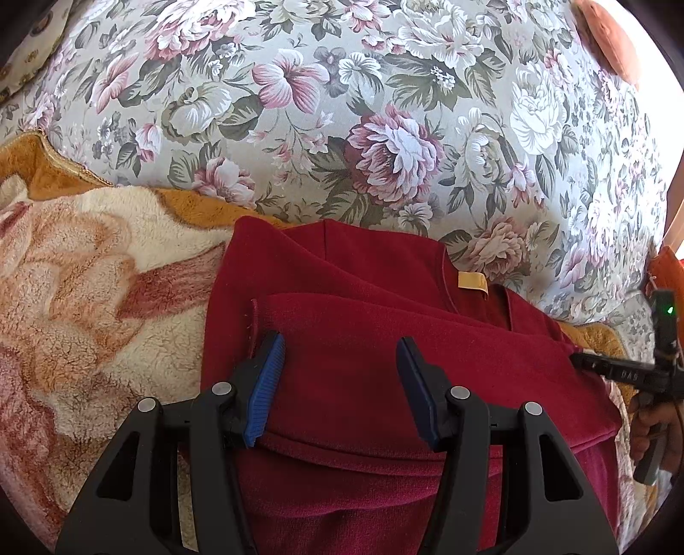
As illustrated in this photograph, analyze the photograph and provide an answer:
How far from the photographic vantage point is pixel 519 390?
0.455ft

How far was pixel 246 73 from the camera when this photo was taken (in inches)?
6.33

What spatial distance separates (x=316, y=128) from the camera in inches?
7.32

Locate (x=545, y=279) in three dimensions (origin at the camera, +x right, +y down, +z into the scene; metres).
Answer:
(0.269, 0.001, 0.266)

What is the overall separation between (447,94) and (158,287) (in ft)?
0.90

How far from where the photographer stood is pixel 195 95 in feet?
0.53

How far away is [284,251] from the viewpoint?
14.9 centimetres

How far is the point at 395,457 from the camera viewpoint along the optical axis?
8.8cm

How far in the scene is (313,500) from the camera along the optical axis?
6.6 cm

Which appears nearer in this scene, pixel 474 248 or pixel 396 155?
pixel 396 155

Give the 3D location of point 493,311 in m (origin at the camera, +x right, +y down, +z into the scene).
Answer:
(0.154, 0.032, 0.230)

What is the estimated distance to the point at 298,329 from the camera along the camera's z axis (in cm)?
12.1

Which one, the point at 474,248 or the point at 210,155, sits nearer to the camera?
the point at 210,155

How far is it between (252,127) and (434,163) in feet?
0.51

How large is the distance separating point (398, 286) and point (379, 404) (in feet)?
0.32

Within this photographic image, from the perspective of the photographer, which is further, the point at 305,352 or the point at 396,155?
the point at 396,155

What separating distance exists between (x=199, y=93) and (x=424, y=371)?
0.26 m

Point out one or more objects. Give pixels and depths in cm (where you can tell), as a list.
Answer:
- orange cushion [669, 278]
- tan neck label [471, 282]: 23.8 cm
- dark red garment [364, 342]: 12.8 cm
